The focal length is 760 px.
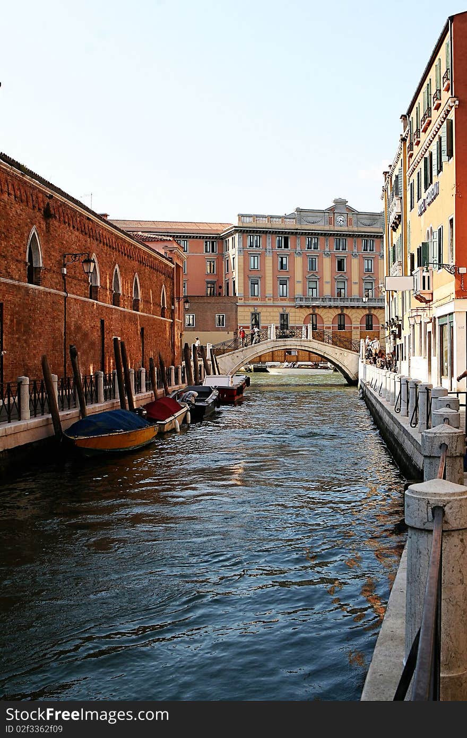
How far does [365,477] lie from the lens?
1336 centimetres

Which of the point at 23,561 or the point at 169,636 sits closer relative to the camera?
the point at 169,636

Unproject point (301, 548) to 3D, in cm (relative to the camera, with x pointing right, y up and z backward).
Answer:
(76, -201, -852)

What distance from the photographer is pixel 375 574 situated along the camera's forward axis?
7.47 metres

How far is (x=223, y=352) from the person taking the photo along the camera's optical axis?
148 ft

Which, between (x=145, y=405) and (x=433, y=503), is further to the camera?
(x=145, y=405)

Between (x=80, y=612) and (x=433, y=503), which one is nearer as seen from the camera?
(x=433, y=503)

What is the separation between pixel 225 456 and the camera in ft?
52.5

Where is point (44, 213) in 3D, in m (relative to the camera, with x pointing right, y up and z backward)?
(-4.91, 4.04, -19.78)

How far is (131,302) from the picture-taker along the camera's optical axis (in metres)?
29.9

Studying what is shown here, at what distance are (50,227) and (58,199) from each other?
39.7 inches

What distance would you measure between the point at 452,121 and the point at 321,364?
40.3 metres

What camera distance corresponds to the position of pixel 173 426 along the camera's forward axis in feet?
68.0

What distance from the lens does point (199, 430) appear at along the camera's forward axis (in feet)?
69.8

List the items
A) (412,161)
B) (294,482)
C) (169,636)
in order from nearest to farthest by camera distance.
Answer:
1. (169,636)
2. (294,482)
3. (412,161)

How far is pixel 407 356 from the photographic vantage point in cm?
3186

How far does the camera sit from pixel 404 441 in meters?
13.4

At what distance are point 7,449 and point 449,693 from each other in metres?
10.9

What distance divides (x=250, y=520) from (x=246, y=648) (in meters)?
4.23

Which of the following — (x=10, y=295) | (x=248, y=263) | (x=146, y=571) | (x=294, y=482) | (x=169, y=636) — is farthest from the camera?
(x=248, y=263)

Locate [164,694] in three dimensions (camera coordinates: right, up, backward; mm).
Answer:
(-452, -2140, -5020)

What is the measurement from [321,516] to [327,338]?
120ft

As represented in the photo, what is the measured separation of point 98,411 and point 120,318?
31.7ft
